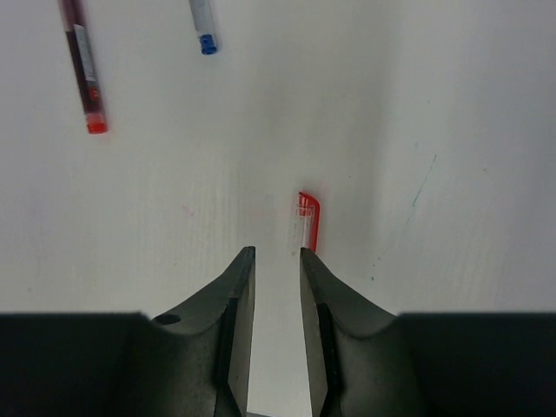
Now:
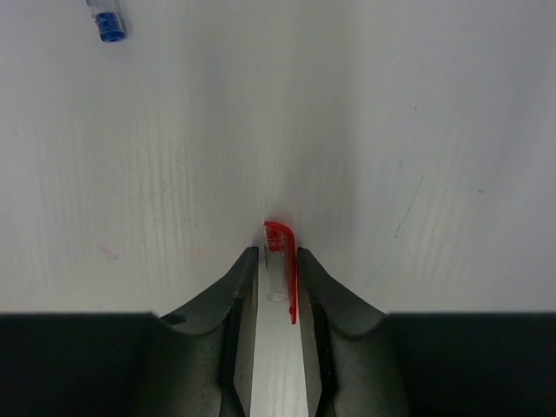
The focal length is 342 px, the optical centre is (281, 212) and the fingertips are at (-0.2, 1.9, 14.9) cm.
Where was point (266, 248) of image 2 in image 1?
[297, 213]
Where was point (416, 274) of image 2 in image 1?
[429, 240]
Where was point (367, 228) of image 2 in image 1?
[385, 199]
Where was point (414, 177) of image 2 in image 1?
[428, 157]
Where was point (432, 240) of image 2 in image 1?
[442, 211]
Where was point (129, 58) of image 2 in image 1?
[217, 65]
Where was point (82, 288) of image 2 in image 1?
[164, 239]
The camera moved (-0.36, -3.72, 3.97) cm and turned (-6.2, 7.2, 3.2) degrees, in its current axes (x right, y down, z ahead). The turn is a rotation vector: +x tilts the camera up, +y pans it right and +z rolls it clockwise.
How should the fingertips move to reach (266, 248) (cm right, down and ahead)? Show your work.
Same point in image 1: (297, 213)
Lens distortion: small
With the camera's turn undone = (297, 213) rotated by (6.2, -7.2, -3.2) degrees = (253, 176)
Disparity in y = 176 − 248 = -72 px
Pixels from centre = 176 − 212 = -36 px
Depth = (focal length × move down − pixels from centre × move ahead) ÷ disparity = (342 × (-3.72) − (-36) × 3.97) ÷ (-72) = (-1272.24 − (-142.92)) ÷ (-72) = -1129.32 ÷ (-72) = 15.7 cm
Right of the camera = (x − centre x) × depth ÷ focal length = (266 − 281) × 15.7 ÷ 342 = -0.7 cm
Down from the camera = (y − centre y) × depth ÷ focal length = (248 − 212) × 15.7 ÷ 342 = 1.7 cm
Offset = (right, down, depth) − fingertips = (-0.7, 1.7, 15.7) − (-0.2, 1.9, 14.9) = (-0.5, -0.2, 0.8) cm
Would the fingertips close on that exact spot? maybe
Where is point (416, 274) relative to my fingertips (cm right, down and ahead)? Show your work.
Same point in image 1: (429, 240)
Lens distortion: small
With the camera's turn undone = (429, 240) rotated by (6.2, -7.2, -3.2) degrees = (380, 196)
Disparity in y = 196 − 274 = -78 px
Pixels from centre = 196 − 212 = -16 px
Depth = (focal length × move down − pixels from centre × move ahead) ÷ disparity = (342 × (-3.72) − (-16) × 3.97) ÷ (-78) = (-1272.24 − (-63.52)) ÷ (-78) = -1208.72 ÷ (-78) = 15.5 cm
Right of the camera = (x − centre x) × depth ÷ focal length = (416 − 281) × 15.5 ÷ 342 = 6.1 cm
Down from the camera = (y − centre y) × depth ÷ focal length = (274 − 212) × 15.5 ÷ 342 = 2.8 cm
Offset = (right, down, depth) − fingertips = (6.1, 2.8, 15.5) − (-0.2, 1.9, 14.9) = (6.3, 0.9, 0.6) cm
Would the fingertips close on that exact spot? no
